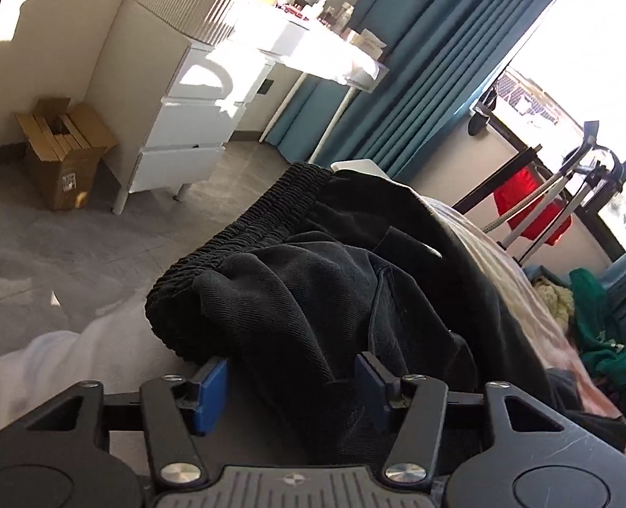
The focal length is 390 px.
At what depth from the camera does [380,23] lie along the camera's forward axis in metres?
1.750

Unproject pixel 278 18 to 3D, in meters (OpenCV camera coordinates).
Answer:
(-0.094, -0.693, 0.975)

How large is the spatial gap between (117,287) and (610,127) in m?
2.354

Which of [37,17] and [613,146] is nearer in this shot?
[37,17]

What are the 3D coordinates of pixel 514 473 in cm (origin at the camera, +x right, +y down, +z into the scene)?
(3.7, 3.9, 5.5)

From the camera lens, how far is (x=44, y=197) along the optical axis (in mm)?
1066

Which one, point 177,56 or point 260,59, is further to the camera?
point 260,59

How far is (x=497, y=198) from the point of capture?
1438 mm

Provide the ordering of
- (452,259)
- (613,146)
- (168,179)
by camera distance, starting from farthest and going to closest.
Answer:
(613,146) → (168,179) → (452,259)

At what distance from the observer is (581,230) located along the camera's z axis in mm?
1638

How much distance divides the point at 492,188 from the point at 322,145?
1158mm

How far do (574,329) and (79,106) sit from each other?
2.229 meters

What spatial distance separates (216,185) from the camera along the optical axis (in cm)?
165.9

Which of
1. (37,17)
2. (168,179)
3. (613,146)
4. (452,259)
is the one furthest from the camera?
(613,146)

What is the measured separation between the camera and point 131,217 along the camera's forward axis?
4.115 ft

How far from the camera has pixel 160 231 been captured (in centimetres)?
129.0

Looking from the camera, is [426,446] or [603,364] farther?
[603,364]

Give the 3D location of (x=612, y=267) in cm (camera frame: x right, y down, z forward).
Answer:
(148.6, 4.7, 147.8)

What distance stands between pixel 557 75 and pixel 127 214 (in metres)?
2.184

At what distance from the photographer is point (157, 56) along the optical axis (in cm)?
91.8

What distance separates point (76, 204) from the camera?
113.1cm

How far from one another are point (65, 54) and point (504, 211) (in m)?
1.734

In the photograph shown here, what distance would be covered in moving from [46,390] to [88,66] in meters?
1.290
